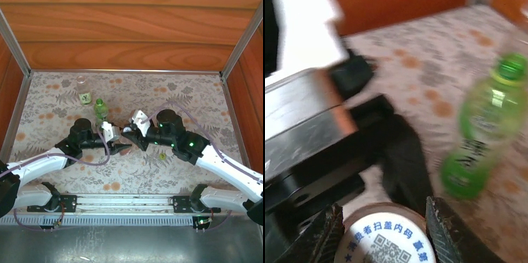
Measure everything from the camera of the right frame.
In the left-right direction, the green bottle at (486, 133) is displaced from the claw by 105 mm right.
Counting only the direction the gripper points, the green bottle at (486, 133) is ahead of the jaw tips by 167 mm.
